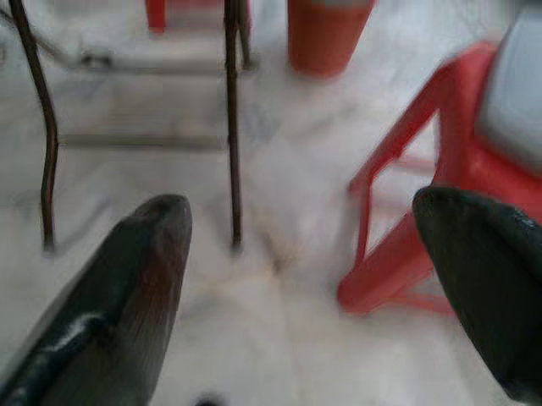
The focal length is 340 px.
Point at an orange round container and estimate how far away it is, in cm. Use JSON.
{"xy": [329, 33], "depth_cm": 88.7}
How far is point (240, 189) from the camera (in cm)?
86.2
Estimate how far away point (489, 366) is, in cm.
7.4
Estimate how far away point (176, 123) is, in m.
0.911
